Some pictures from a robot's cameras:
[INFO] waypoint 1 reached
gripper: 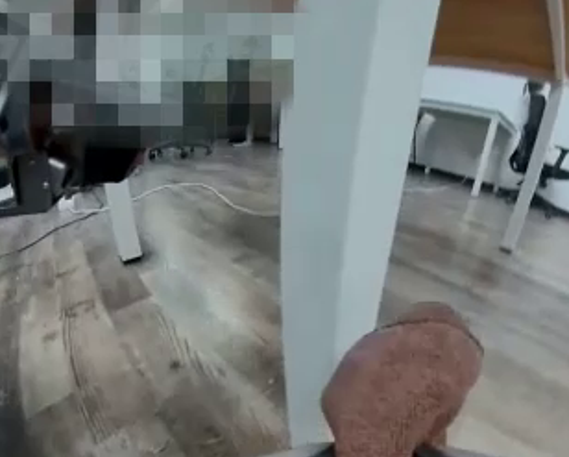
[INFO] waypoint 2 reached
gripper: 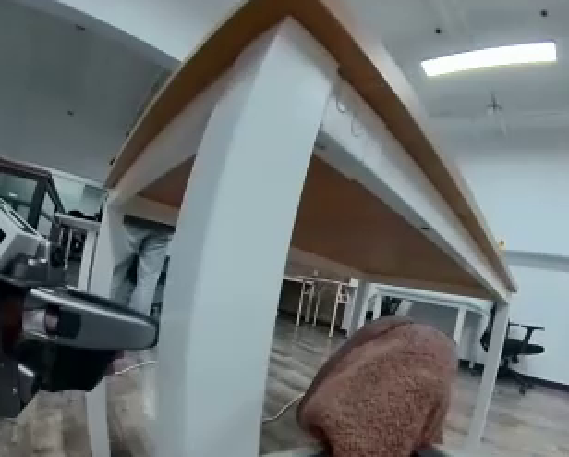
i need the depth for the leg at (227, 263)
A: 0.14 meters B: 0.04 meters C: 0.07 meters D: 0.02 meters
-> A
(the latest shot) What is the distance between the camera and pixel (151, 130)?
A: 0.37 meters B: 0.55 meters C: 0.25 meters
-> A
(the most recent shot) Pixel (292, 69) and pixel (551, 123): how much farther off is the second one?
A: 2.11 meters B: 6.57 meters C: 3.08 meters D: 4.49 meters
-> A
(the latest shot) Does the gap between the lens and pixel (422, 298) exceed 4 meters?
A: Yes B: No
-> B
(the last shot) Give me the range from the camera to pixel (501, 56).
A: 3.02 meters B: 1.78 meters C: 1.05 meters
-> B
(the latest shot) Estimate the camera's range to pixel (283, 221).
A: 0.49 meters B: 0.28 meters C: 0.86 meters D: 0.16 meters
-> D
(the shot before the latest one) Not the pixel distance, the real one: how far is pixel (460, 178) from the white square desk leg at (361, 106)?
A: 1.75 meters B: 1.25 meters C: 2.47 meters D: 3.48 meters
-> D
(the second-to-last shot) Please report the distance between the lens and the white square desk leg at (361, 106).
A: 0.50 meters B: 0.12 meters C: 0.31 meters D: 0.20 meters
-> B
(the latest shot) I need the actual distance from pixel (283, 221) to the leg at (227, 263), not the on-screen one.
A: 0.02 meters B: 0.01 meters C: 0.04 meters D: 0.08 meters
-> C
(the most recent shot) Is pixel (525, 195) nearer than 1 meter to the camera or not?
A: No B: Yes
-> A
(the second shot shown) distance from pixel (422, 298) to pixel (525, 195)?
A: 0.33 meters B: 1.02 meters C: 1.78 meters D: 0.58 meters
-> C
